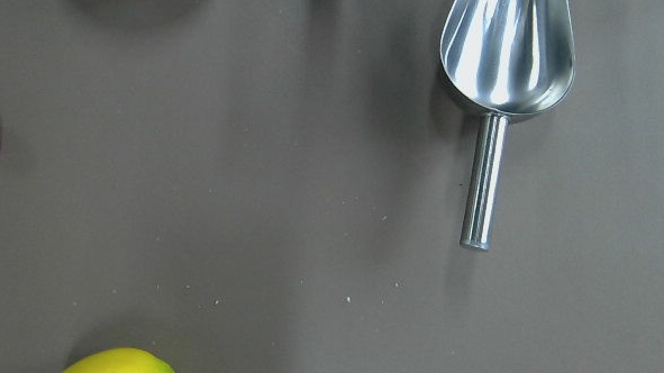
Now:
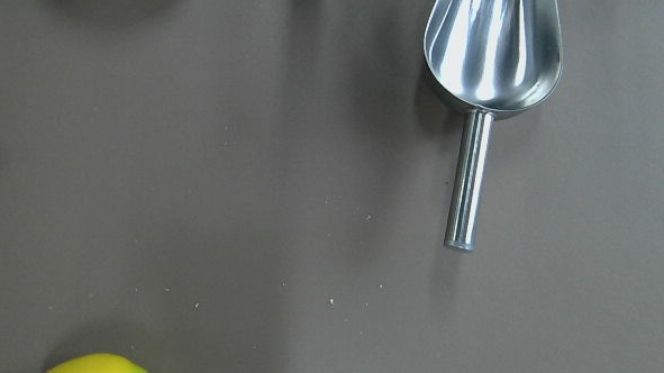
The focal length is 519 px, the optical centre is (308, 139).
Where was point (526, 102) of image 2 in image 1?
[540, 106]
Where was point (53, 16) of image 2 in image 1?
[79, 20]
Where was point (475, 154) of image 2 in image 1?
[490, 156]
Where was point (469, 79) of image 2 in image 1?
[483, 83]
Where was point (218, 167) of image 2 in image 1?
[238, 168]
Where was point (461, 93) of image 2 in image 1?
[476, 97]
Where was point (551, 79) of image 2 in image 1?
[563, 84]
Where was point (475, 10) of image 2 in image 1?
[490, 17]
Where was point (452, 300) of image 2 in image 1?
[466, 299]
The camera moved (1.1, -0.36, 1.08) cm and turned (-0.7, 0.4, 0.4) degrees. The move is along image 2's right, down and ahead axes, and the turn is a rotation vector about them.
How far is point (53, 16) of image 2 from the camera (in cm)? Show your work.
Same point in image 1: (79, 20)
Lens distortion: small
Corrected for the turn = (79, 20) rotated by (0.7, -0.4, -0.4) degrees = (73, 15)
Shift in x = 73 - 53 = 20 px
Pixels from centre = 73 - 308 = -235 px
Depth = (focal length · move right - pixels from centre · move ahead) / shift = (519 · 1.1 - (-235) · 1.08) / 20 = (570.9 - (-253.8)) / 20 = 824.7 / 20 = 41.2 cm
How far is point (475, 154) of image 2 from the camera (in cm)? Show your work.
Same point in image 1: (490, 156)
Lens distortion: small
Corrected for the turn = (490, 156) rotated by (0.7, -0.4, -0.4) degrees = (486, 148)
Shift in x = 486 - 475 = 11 px
Pixels from centre = 486 - 308 = 178 px
Depth = (focal length · move right - pixels from centre · move ahead) / shift = (519 · 1.1 - 178 · 1.08) / 11 = (570.9 - 192.24) / 11 = 378.66 / 11 = 34.4 cm
